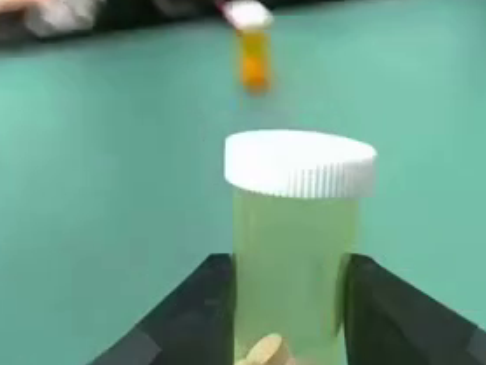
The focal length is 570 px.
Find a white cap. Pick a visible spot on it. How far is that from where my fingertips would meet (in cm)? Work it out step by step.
Where the fingertips would meet: pixel (290, 280), depth ~ 11.0 cm
White cap: pixel (292, 165), depth ~ 8.9 cm
Ahead = object depth - fingertip depth = 8.9 - 11.0 = -2.1 cm
Right of the fingertips ~ -0.1 cm
Down from the fingertips ~ -2.2 cm
Straight-line distance = sqrt(ahead**2 + right**2 + down**2) = sqrt((-2.1)**2 + (-0.1)**2 + (-2.2)**2) = 3.0 cm
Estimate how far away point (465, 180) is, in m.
0.350
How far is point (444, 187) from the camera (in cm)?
34.7
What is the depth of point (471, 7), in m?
0.493
